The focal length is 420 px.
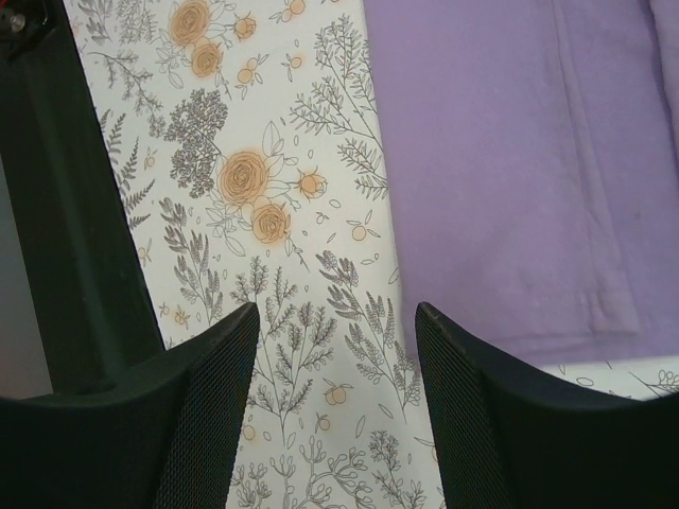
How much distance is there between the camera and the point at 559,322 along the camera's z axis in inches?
8.38

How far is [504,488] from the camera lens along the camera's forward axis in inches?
2.72

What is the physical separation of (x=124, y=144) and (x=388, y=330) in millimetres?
267

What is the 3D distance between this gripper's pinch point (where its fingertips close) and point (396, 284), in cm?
10.4

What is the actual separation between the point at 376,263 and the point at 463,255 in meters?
0.05

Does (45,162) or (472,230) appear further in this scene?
(45,162)

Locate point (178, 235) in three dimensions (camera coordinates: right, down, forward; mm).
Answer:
(-121, -17, 311)

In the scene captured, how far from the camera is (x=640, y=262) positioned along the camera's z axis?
0.20m

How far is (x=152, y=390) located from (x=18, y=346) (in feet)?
1.28

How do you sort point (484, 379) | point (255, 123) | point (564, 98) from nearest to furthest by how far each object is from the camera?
1. point (484, 379)
2. point (564, 98)
3. point (255, 123)

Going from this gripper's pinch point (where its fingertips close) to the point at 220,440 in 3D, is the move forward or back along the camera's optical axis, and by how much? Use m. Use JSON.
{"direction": "back", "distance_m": 0.048}

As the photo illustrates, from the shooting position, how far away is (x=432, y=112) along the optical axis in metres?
0.25

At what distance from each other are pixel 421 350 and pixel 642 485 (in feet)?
0.32

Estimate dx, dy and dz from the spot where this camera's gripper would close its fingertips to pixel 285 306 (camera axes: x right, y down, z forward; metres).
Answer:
(-0.034, 0.012, 0.123)

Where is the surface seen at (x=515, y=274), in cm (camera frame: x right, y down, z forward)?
(9.4, 0.8, 22.3)

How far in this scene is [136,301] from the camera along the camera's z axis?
32.0 cm

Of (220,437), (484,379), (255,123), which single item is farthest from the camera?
(255,123)

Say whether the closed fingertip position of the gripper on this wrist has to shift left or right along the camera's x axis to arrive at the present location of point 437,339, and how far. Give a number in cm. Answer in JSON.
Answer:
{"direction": "right", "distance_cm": 2.9}

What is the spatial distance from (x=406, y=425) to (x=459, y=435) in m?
0.15

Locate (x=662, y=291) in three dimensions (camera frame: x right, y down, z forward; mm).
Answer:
(155, 15, 198)

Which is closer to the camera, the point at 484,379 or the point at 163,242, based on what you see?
the point at 484,379

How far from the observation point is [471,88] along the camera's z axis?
24.2cm

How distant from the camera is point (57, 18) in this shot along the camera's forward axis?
39.6 centimetres

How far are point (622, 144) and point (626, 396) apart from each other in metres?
0.13

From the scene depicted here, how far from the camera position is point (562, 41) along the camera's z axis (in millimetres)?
226

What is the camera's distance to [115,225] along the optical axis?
337 mm

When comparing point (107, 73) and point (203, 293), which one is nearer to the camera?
point (203, 293)
